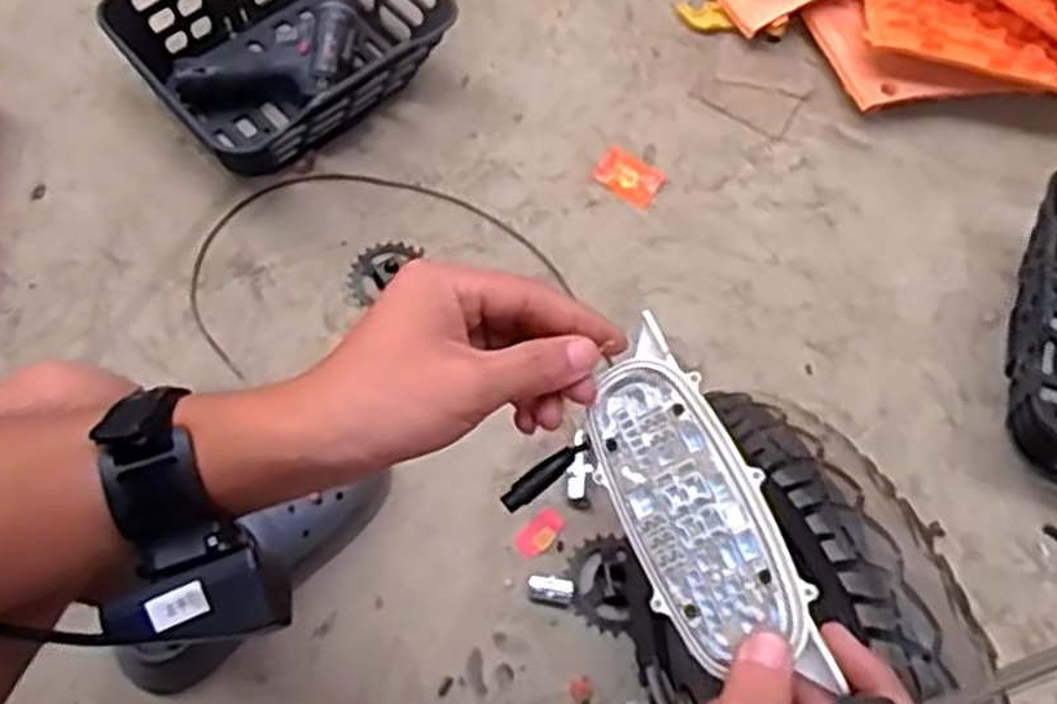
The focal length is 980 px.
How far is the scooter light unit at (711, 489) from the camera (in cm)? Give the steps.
Endpoints: (645, 309), (813, 684)
Actual size ≈ 15.9 cm
Apparent size = √((813 − 645)² + (684 − 309)²) = 411 px
Distance from the camera = focal length × actual size / apparent size = 980 × 15.9 / 411 = 37.9 cm
